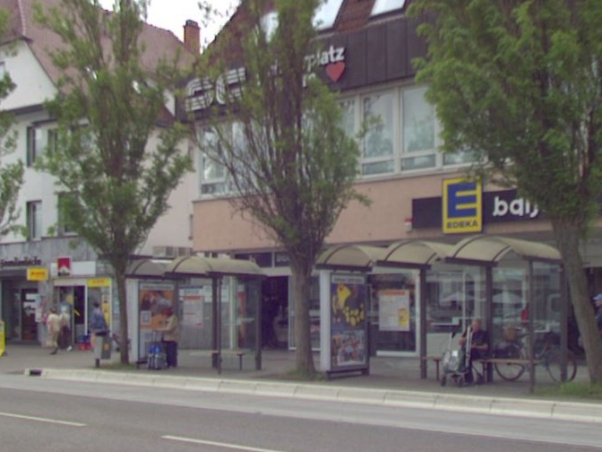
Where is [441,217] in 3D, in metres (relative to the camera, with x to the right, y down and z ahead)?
(3.45, -0.17, 22.30)

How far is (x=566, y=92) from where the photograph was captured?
48.4 feet

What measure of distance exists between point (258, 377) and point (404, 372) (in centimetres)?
337

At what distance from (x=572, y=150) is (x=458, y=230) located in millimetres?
7542

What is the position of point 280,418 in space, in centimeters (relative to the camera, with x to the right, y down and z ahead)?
(-29, 265, 1246)

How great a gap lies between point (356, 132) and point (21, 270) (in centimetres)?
1758

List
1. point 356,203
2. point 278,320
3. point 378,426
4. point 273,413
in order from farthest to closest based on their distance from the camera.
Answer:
point 278,320 > point 356,203 > point 273,413 > point 378,426

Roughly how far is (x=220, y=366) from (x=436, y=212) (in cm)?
663

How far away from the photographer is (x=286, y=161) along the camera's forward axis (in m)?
19.2

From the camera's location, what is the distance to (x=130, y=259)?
23237mm

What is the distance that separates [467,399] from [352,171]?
683cm

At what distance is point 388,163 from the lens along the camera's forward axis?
24.1 m

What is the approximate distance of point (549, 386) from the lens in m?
16.8

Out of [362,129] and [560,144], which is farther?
[362,129]

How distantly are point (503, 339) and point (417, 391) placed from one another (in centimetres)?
252

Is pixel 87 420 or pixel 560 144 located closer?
pixel 87 420

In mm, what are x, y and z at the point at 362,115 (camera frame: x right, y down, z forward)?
(1637, -2878, 24603)

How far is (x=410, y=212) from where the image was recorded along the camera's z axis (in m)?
23.2

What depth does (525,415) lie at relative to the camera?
43.9 ft

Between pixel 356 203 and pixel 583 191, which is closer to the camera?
pixel 583 191

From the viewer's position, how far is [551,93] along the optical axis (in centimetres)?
1413

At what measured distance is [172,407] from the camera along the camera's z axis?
13851 mm

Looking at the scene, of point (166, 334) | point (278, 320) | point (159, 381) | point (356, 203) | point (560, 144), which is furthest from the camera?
point (278, 320)
